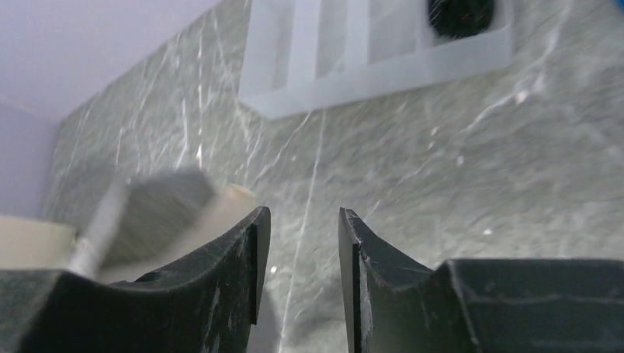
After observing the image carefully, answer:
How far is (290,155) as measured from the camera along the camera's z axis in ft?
1.35

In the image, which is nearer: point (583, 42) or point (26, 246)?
point (583, 42)

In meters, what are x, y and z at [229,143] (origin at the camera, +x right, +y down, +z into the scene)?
(-0.117, -0.047, 0.478)

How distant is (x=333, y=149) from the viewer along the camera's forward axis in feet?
1.25

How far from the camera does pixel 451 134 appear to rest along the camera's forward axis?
0.32 metres

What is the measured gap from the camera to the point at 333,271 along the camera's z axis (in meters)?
0.34

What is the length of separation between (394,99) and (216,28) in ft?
1.25

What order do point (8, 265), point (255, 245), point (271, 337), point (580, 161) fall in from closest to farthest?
point (255, 245) < point (580, 161) < point (271, 337) < point (8, 265)

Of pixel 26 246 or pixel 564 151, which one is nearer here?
pixel 564 151

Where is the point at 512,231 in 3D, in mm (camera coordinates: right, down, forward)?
(162, 44, 267)

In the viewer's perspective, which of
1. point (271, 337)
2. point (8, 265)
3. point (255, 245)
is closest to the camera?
point (255, 245)

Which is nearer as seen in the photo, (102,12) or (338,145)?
(338,145)

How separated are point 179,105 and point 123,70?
0.844 ft

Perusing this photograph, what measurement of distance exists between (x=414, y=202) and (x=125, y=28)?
2.045 feet

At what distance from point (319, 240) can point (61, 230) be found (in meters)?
0.47

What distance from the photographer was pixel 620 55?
26.0 cm

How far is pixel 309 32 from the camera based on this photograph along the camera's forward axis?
1.465 feet

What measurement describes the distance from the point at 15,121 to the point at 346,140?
2.749 feet

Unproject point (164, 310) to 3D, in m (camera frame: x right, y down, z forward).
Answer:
(-0.022, 0.020, 0.051)

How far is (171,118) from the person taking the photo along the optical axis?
574mm

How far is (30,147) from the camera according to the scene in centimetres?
79.2

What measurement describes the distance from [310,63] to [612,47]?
300 millimetres

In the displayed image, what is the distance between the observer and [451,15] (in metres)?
0.30
